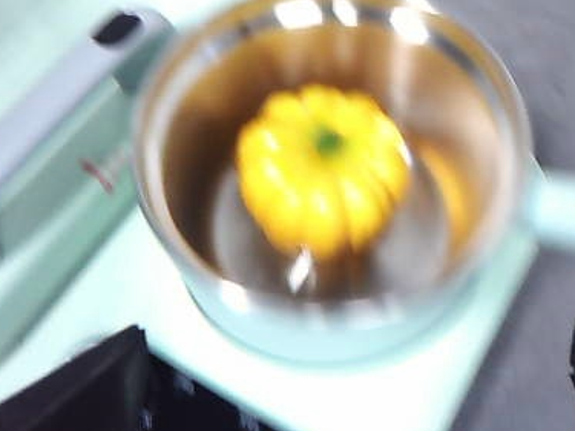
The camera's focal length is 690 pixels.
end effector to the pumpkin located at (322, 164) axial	18 centimeters.
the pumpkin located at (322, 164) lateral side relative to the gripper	Left.
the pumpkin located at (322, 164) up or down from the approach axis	Down.
